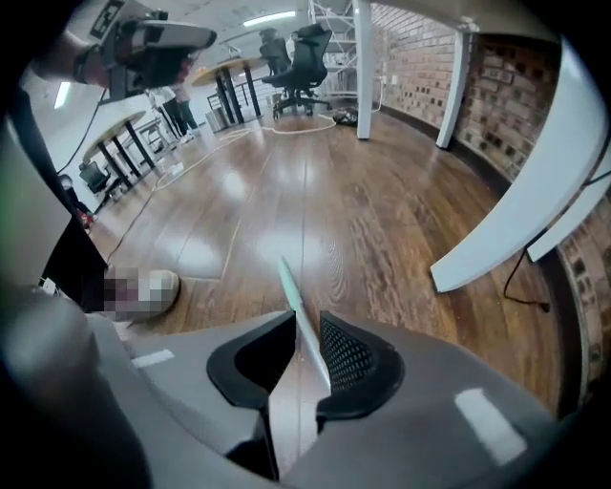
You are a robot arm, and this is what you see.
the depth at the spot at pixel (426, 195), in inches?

Estimated at 13.0in.

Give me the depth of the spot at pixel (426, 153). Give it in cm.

Maybe 48.1cm.

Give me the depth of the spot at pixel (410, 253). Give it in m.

It's roughly 0.245m from the lens.

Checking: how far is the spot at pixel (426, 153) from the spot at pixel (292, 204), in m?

0.669m

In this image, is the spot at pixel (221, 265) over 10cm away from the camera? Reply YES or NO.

YES

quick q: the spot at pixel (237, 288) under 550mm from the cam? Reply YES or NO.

YES

